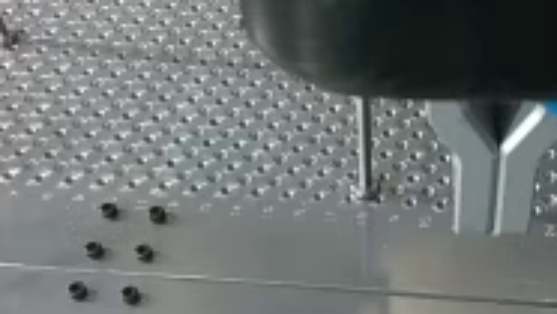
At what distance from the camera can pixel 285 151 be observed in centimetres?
62.1

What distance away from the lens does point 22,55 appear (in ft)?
2.320

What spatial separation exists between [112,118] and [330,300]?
217 mm

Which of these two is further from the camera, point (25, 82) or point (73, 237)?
point (25, 82)

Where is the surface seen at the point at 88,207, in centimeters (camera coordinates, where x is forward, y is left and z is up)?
(60.1, 11.8, -3.2)

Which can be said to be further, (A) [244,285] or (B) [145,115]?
(B) [145,115]

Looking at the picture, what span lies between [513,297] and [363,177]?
0.122m

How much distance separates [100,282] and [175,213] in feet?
0.206

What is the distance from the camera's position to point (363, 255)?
55.6cm

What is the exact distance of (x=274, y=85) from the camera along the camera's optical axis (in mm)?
666

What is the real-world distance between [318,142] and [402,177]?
0.066 m

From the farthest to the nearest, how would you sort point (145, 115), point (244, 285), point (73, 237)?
point (145, 115) → point (73, 237) → point (244, 285)

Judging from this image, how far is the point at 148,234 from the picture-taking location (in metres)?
0.582

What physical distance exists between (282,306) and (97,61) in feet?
0.854

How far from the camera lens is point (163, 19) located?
725 mm

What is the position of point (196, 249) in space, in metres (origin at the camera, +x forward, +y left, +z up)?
(0.571, 0.049, -0.057)

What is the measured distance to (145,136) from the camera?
0.641 m

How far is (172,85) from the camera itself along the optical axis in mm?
673

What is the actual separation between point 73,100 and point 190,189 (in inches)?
4.86

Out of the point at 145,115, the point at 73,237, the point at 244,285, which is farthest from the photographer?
the point at 145,115

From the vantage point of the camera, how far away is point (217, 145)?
2.067 ft

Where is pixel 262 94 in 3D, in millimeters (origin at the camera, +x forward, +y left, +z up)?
(660, 11, 45)
